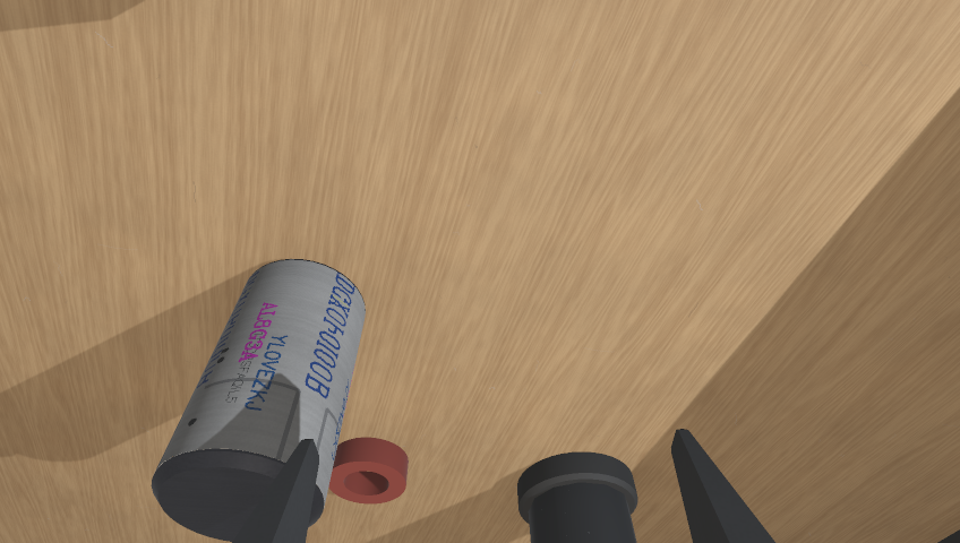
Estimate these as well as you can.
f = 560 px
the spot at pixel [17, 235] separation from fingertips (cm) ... 29.0
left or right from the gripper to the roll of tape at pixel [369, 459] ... left
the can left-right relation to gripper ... left
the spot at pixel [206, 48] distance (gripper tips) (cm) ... 20.0
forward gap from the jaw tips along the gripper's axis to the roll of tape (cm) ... 14.6
